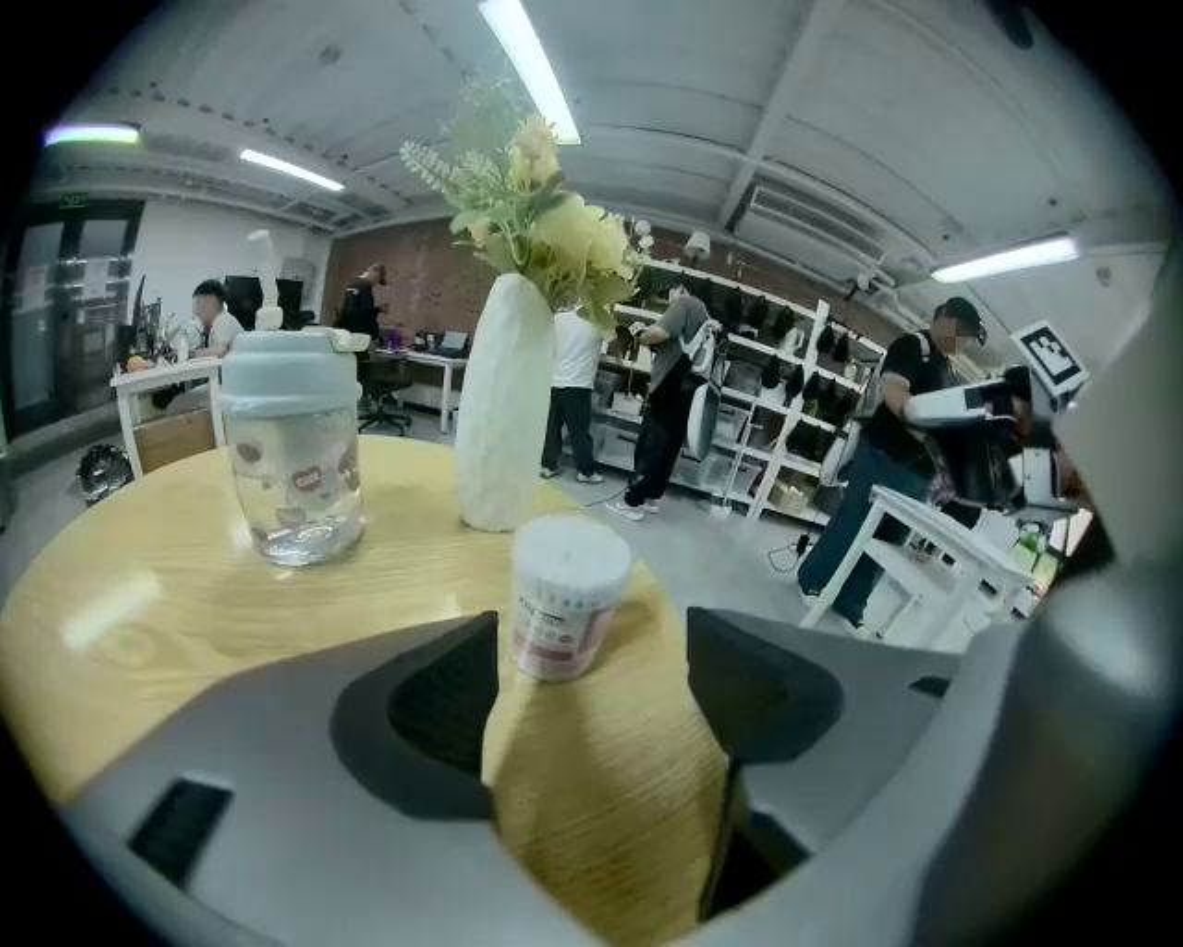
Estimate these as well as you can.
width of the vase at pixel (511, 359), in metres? To fit around the vase at pixel (511, 359), the fingers should spread 0.066 metres.
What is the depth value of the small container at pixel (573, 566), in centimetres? The camera is separated from the small container at pixel (573, 566) by 10.8 centimetres.
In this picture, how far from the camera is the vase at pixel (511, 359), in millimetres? The estimated depth of the vase at pixel (511, 359) from the camera is 175 millimetres.
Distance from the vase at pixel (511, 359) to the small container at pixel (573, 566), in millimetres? The vector from the small container at pixel (573, 566) to the vase at pixel (511, 359) has a length of 141 millimetres.
